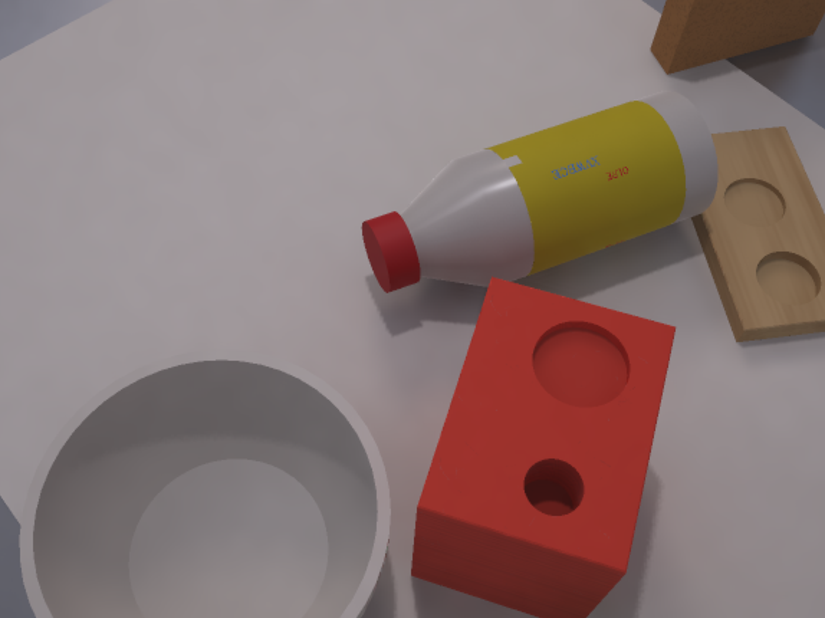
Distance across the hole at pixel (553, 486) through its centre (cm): 1.8
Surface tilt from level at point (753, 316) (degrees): 0
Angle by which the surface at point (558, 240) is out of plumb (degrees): 19
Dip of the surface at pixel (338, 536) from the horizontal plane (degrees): 49
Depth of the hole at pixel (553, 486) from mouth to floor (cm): 1.8
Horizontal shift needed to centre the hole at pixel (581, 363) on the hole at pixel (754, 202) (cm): 15.2
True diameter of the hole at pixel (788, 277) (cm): 2.7
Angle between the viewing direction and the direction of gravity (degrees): 31
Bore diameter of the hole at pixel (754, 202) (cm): 2.7
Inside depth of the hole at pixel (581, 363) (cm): 0.4
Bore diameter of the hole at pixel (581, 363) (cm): 3.0
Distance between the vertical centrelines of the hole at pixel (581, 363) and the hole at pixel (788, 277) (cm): 13.0
